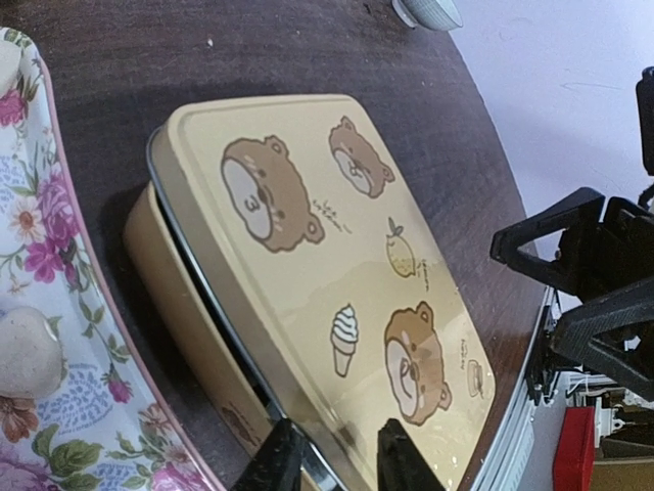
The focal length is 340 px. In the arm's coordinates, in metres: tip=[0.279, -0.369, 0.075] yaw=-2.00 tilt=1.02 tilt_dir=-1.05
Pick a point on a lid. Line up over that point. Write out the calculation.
Lid: at (284, 193)
Spot straight below the gripper: (335, 433)
Error right in the image ~ -0.021 m
Error up in the image ~ 0.073 m
Image right, in the arm's axes = (cos(yaw), sin(yaw)) = (cos(-2.00), sin(-2.00)) = (-0.416, -0.909)
Image up, in the arm's axes = (-sin(yaw), cos(yaw)) = (0.909, -0.416)
Move = error right * image right + error up * image up = -0.021 * (-0.416, -0.909) + 0.073 * (0.909, -0.416) = (0.075, -0.011) m
Goal = tip + move = (0.279, -0.369) + (0.075, -0.011) = (0.354, -0.380) m
Length of the move = sqrt(0.075**2 + (-0.011)**2) = 0.076 m
Lined up to begin with (within 0.02 m)? 0.076 >= 0.02, so no
